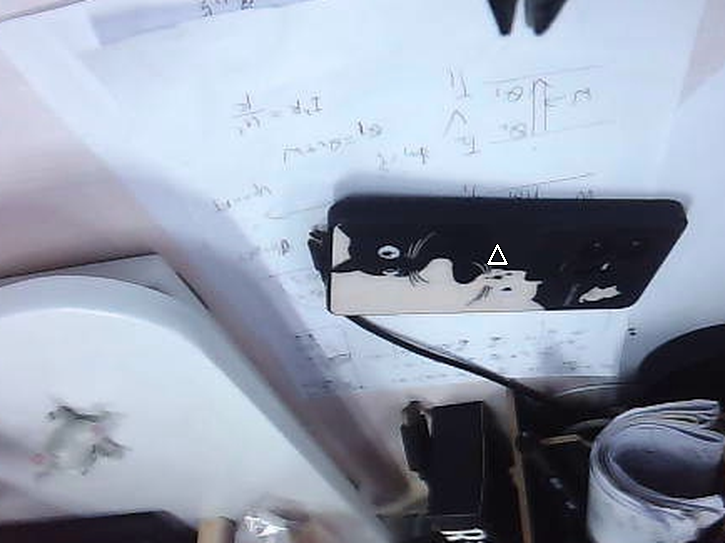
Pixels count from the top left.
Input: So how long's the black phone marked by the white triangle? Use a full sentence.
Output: The object referred to as the black phone marked by the white triangle is roughly 6.5 inches long.
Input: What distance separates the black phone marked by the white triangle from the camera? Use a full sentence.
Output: The estimated depth of the black phone marked by the white triangle from the camera is 14.1 inches.
